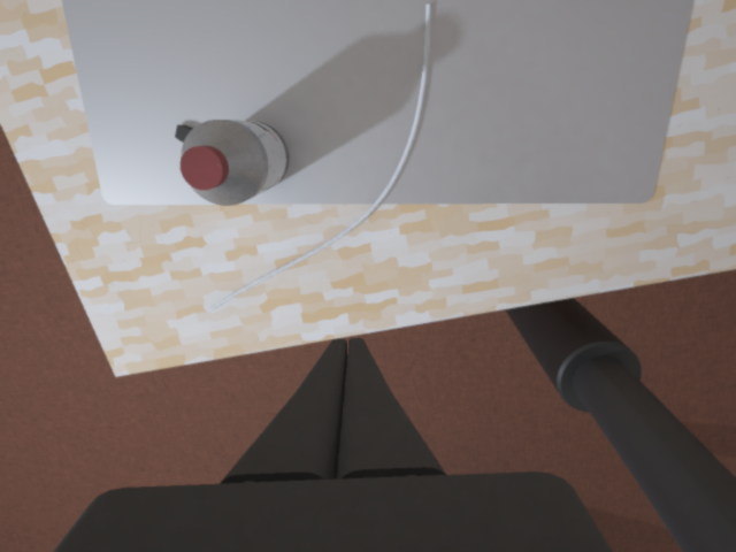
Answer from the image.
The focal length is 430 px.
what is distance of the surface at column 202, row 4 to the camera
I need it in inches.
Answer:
~15.2 in.
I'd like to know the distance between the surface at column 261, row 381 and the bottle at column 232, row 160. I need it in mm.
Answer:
~1293 mm.
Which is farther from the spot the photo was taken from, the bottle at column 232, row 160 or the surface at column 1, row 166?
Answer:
The surface at column 1, row 166.
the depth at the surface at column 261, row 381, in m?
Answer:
~1.498 m.
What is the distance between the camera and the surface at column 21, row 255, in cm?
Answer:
~138.3 cm.
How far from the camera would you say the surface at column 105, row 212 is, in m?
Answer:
~0.453 m.
